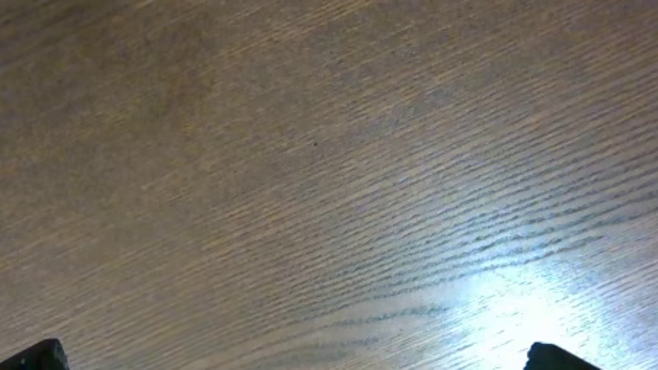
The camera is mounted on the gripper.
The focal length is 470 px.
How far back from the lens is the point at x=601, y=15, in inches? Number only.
7.9
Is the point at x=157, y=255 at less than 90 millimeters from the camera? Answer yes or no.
No.
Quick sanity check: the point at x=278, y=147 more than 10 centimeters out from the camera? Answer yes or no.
Yes.
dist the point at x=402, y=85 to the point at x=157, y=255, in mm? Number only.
124
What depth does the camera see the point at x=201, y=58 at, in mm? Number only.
182
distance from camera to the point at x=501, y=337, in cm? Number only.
22.2
